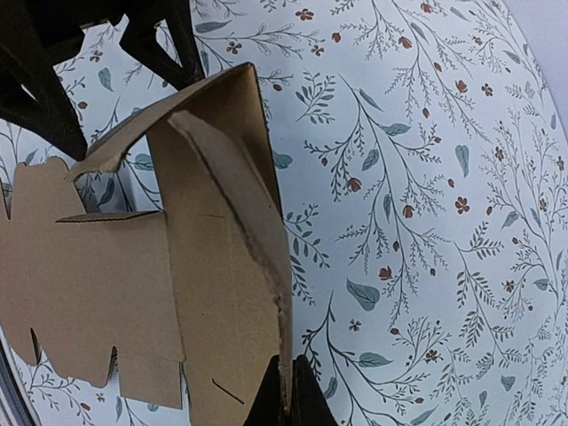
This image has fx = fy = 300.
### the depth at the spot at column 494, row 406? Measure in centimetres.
Roughly 23.6 cm.

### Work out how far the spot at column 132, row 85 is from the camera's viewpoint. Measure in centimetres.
Roughly 23.2 cm.

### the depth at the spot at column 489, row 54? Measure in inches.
Roughly 10.7 in.

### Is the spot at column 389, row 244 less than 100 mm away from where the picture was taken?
Nope.

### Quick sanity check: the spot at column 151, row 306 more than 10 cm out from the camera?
Yep.

